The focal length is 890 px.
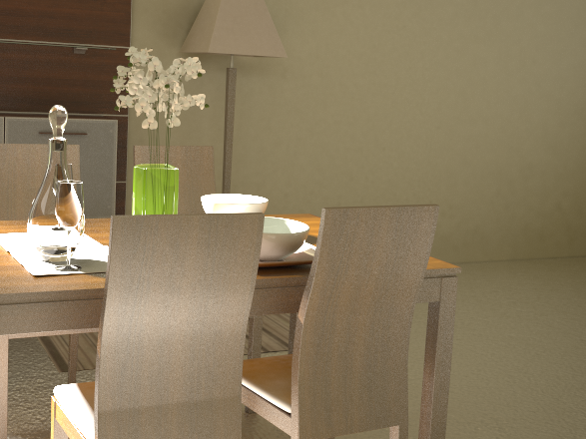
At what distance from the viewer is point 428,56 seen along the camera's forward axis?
6255 millimetres

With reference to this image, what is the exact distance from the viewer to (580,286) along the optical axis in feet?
20.1

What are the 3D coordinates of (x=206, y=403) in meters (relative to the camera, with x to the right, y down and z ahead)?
(-0.21, 0.44, 2.15)

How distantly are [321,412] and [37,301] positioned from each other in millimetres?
790

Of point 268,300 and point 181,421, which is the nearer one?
point 181,421

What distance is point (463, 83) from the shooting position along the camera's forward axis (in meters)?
6.43

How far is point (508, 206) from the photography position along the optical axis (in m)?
6.80

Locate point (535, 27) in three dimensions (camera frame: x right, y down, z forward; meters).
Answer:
(1.83, -1.45, 6.63)

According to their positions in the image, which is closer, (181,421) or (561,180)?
(181,421)

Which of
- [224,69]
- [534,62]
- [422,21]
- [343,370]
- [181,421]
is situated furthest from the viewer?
[534,62]

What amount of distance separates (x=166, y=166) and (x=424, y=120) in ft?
12.7

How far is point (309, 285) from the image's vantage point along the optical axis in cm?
225

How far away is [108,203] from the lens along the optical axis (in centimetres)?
502

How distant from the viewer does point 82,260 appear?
2454 mm

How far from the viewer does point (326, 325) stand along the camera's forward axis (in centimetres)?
232

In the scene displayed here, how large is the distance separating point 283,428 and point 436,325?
1.95 ft

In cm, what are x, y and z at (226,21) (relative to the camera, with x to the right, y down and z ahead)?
(-38, -113, 502)

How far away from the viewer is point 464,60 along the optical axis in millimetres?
6395

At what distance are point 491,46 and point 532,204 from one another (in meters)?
1.29

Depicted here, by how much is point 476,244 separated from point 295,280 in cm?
451

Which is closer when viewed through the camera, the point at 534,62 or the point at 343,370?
the point at 343,370

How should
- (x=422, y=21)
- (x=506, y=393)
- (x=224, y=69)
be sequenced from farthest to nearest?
(x=422, y=21)
(x=224, y=69)
(x=506, y=393)

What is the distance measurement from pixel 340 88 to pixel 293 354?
388cm
